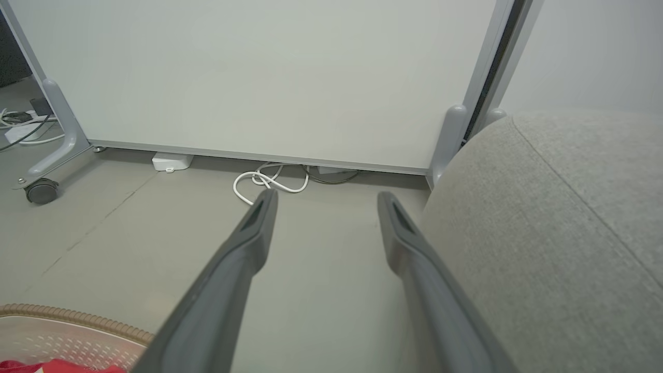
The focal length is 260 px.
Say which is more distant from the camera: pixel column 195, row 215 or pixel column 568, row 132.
Pixel column 195, row 215 is deeper.

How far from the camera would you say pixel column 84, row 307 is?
Depth: 0.404 metres.

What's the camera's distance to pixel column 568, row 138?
0.188 metres, roughly.

